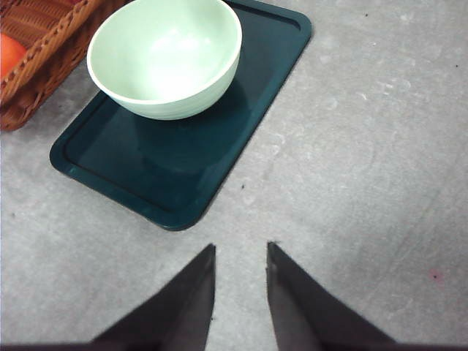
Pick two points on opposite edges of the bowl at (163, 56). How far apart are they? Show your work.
Actual span ≈ 12.5 cm
Edge pixels: (87, 59), (238, 59)
Apparent span = 238 − 87 = 151 px
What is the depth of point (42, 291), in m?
0.261
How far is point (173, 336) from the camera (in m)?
0.070
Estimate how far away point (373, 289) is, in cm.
24.0
